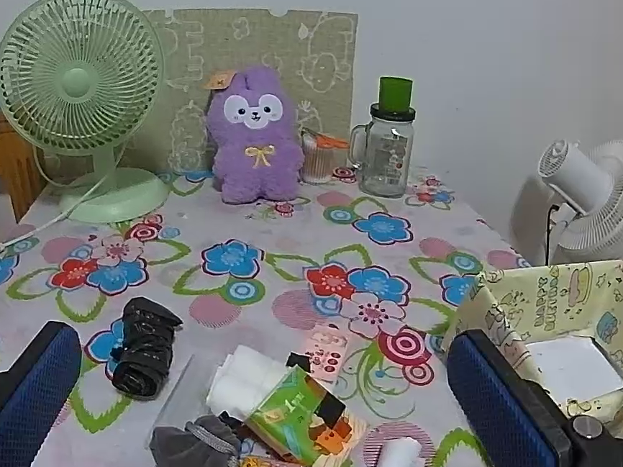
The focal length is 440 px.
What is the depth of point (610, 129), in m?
0.855
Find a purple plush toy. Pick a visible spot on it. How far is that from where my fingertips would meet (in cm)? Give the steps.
Where the fingertips would meet: pixel (260, 314), depth ~ 13.1 cm
Purple plush toy: pixel (258, 159), depth ~ 64.7 cm
Ahead = object depth - fingertip depth = 64.7 - 13.1 = 51.6 cm
Right of the fingertips ~ -0.4 cm
Down from the fingertips ~ -9.3 cm
Distance = sqrt(ahead**2 + right**2 + down**2) = sqrt(51.6**2 + (-0.4)**2 + (-9.3)**2) = 52.4 cm
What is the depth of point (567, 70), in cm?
78.3
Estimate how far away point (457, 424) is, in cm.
30.0
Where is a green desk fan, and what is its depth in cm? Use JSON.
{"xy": [78, 58], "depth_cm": 46.8}
